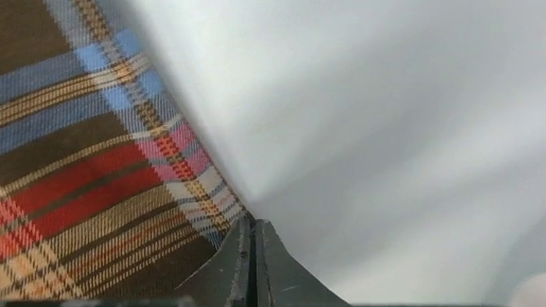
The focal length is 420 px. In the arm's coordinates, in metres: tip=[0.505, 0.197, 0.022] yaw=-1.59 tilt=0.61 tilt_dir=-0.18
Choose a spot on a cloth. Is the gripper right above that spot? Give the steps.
Cloth: at (67, 184)
Spot straight below the gripper: (247, 211)
Error right in the picture ≈ -0.058 m
Error up in the picture ≈ 0.018 m
Picture right, in the arm's axes = (cos(yaw), sin(yaw)) = (cos(-1.59), sin(-1.59)) = (-0.019, -1.000)
Picture up, in the arm's axes = (-sin(yaw), cos(yaw)) = (1.000, -0.019)
Move = error right × picture right + error up × picture up = -0.058 × (-0.019, -1.000) + 0.018 × (1.000, -0.019) = (0.019, 0.058) m
Goal = tip + move = (0.505, 0.197) + (0.019, 0.058) = (0.524, 0.255) m
Distance to move = √(0.019² + 0.058²) = 0.061 m
Lined up (within 0.02 m)? 0.061 ≥ 0.02, so no
